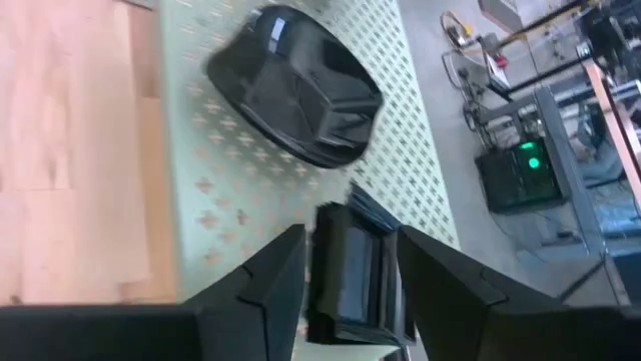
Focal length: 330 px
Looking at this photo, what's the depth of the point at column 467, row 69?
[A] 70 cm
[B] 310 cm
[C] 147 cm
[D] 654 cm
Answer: [B] 310 cm
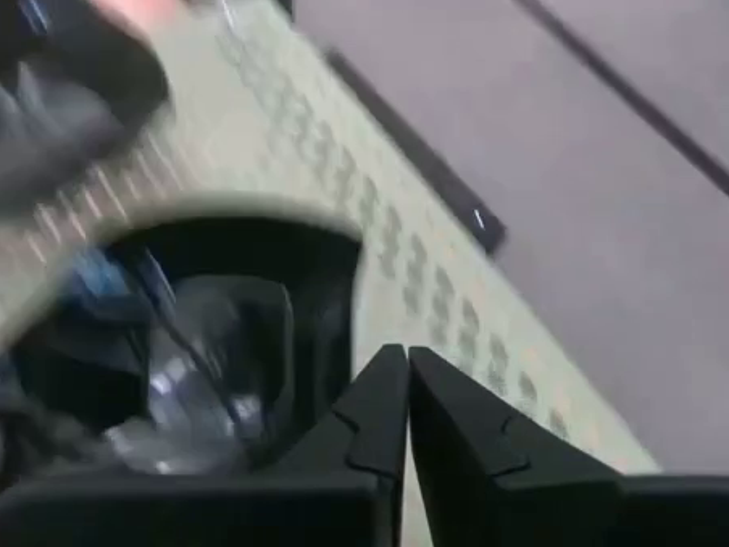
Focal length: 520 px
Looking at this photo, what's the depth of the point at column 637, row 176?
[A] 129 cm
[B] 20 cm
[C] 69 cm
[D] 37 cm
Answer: [A] 129 cm
